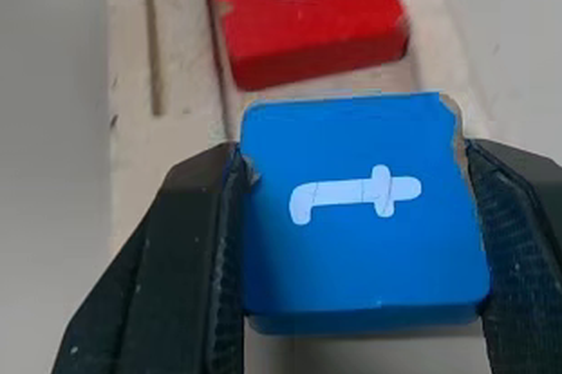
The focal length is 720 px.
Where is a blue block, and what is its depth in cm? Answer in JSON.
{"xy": [364, 241], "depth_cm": 9.0}
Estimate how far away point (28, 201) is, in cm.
11.4
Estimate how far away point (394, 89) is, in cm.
12.1
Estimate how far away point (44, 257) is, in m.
0.109
